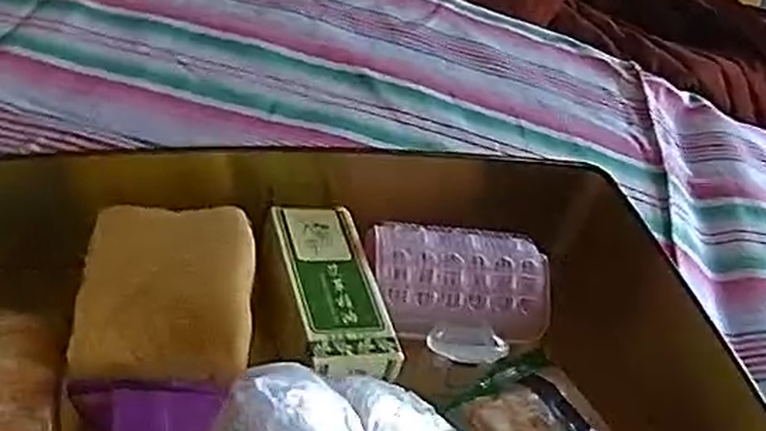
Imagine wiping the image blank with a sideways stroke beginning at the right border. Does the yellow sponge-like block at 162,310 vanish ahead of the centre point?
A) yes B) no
B)
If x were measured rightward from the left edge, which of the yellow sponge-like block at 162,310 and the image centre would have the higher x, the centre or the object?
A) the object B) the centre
B)
